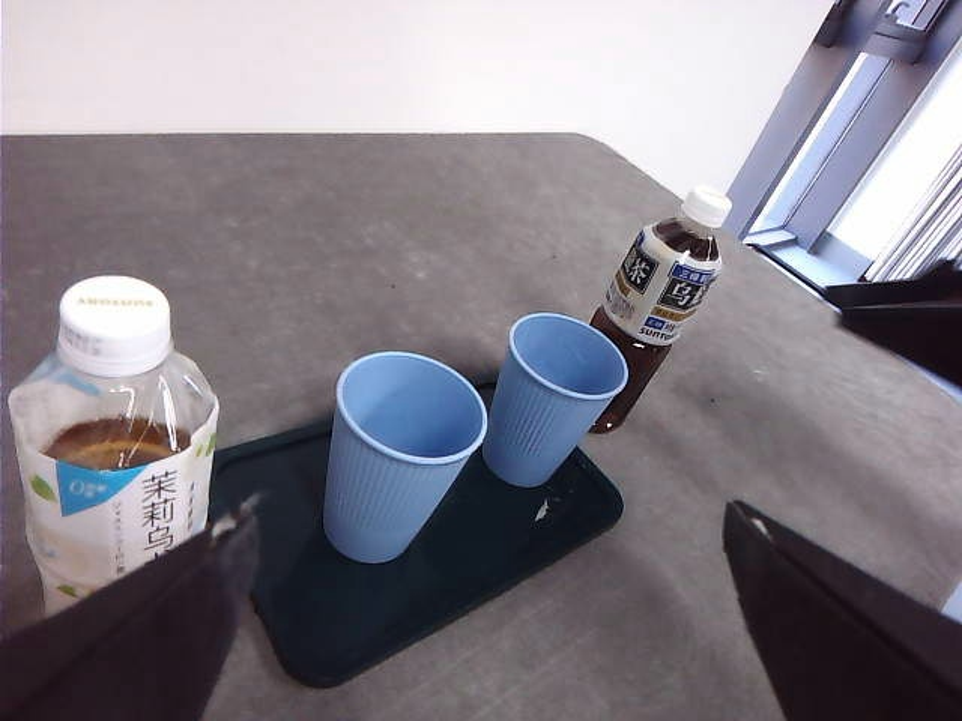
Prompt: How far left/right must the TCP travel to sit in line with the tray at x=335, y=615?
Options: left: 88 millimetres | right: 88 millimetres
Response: left: 88 millimetres

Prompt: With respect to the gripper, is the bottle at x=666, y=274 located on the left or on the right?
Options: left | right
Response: right

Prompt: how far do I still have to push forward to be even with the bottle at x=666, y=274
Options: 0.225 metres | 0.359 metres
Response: 0.359 metres

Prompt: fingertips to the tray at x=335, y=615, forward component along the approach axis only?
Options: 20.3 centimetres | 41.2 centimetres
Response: 20.3 centimetres

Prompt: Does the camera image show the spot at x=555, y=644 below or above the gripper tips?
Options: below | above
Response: below

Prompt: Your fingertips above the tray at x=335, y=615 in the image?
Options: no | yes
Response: yes

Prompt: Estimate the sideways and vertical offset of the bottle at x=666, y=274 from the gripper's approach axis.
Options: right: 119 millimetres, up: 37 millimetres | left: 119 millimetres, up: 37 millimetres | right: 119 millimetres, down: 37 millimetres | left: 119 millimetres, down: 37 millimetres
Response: right: 119 millimetres, down: 37 millimetres

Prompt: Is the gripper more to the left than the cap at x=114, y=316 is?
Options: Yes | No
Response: No

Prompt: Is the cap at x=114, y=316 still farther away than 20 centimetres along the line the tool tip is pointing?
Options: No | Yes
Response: No

